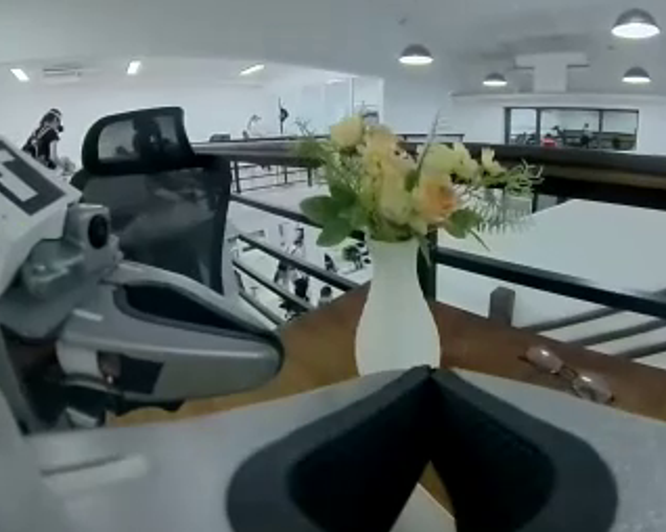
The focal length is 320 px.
> What's the depth to pixel (x=396, y=250)? No need to be exact. Reply in plain English.
From the lens, pixel (x=396, y=250) is about 30 cm away.
> What depth does the camera see pixel (x=191, y=403) at? No need to be exact. Reply in plain English.
The distance from the camera to pixel (x=191, y=403) is 41 cm.
> Where along the depth axis is pixel (x=277, y=51), counting from the camera? No need to be exact. Reply in plain English.
Seen from the camera, pixel (x=277, y=51) lies at a depth of 417 cm.
> Pixel (x=616, y=216) and pixel (x=396, y=252): which one is nearer to the camera? Reply in plain English.
In this photo, of pixel (x=616, y=216) and pixel (x=396, y=252), the one closer to the camera is pixel (x=396, y=252).
> Distance of pixel (x=179, y=91) relative to pixel (x=396, y=252)? No need to be exact. Reply in plain English.
Pixel (x=396, y=252) and pixel (x=179, y=91) sit about 569 cm from each other.
> Would you say pixel (x=417, y=319) is behind pixel (x=179, y=91), depth-wise, from the camera's view? Return a boolean.
false
